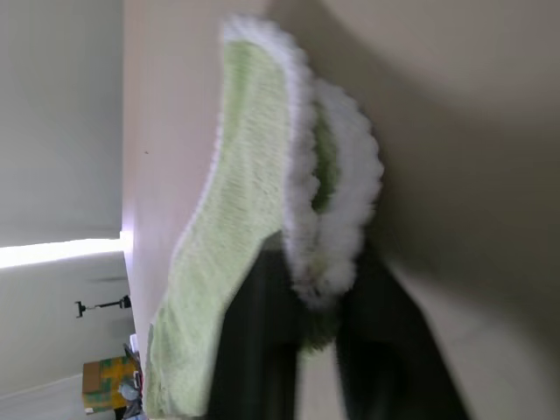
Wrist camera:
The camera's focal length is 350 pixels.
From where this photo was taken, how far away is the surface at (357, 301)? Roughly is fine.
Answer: 6 cm
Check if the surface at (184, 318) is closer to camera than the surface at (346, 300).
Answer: no
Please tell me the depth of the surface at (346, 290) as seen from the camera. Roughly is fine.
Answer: 7 cm
